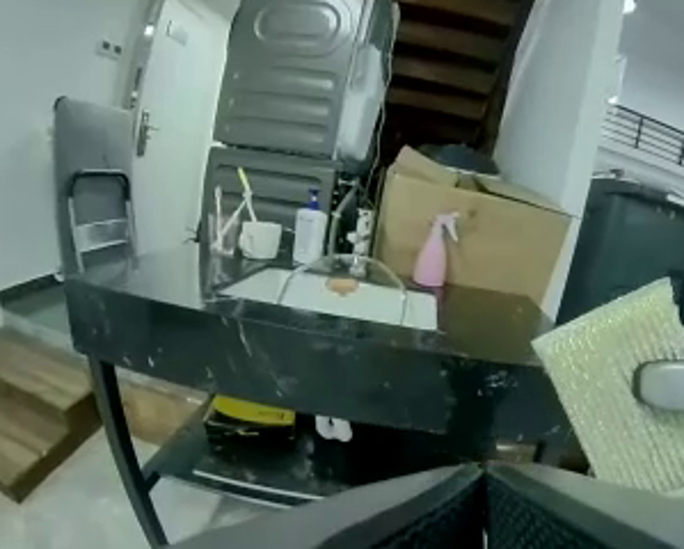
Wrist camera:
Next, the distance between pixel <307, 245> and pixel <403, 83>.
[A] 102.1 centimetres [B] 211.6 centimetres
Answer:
B
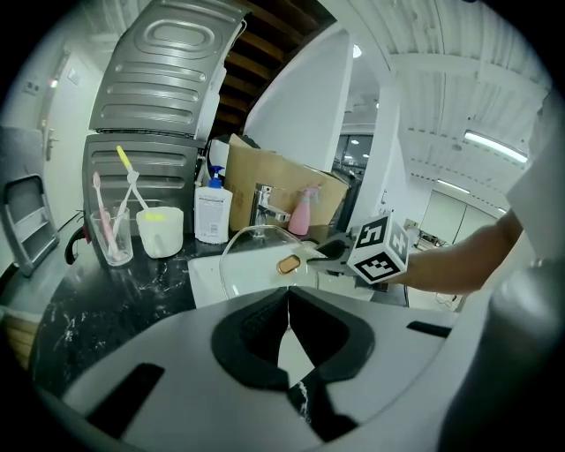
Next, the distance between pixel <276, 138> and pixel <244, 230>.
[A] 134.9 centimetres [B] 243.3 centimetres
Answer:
A
